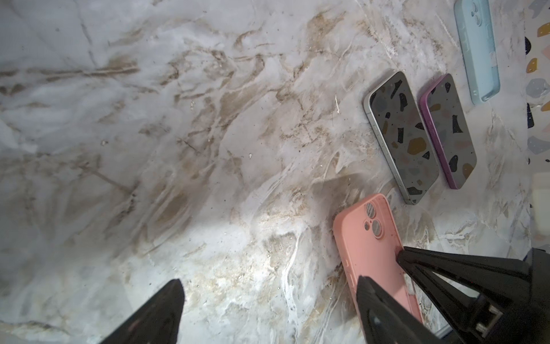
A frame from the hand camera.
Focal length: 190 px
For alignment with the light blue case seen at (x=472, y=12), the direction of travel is right.
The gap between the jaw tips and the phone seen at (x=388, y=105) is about 22.6 cm.
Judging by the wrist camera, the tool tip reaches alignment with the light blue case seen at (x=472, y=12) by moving up.
